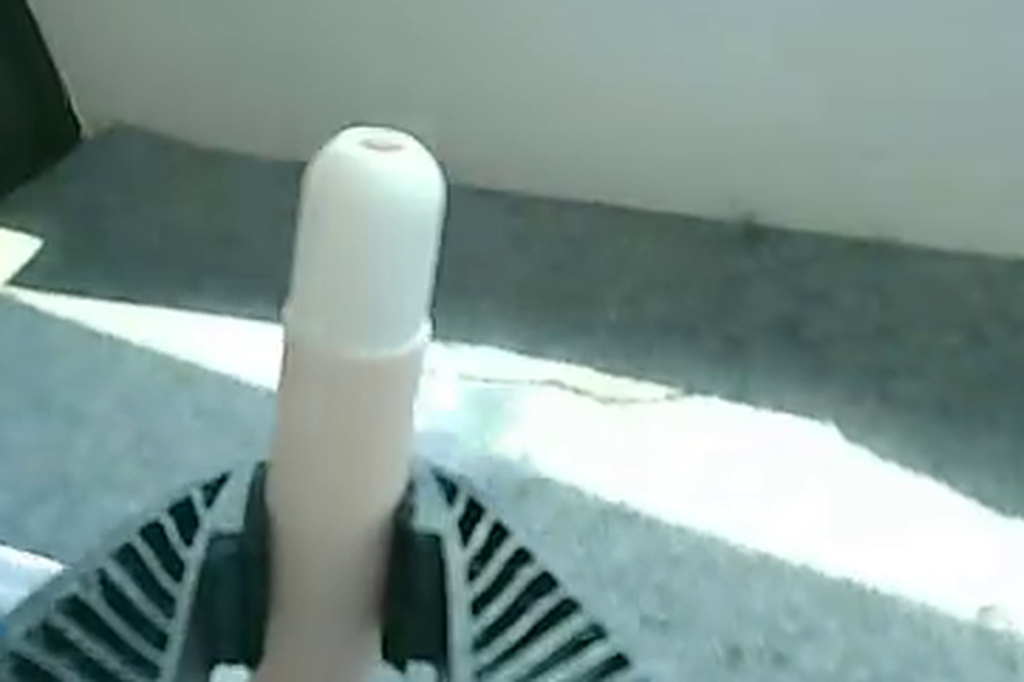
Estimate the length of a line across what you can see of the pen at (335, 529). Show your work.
Real size ≈ 1.1 cm
Endpoints: (273, 522), (389, 536)
Size in pixels = √((389 - 273)² + (536 - 522)²) = 117 px
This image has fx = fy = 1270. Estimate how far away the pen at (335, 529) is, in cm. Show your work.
Distance from the camera = focal length · real size / size in pixels = 1270 · 1.1 / 117 = 11.9 cm
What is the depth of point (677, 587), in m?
0.42
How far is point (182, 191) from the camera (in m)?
0.75
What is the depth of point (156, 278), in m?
0.68
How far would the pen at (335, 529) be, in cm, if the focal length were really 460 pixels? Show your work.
Distance from the camera = focal length · real size / size in pixels = 460 · 1.1 / 117 = 4.3 cm
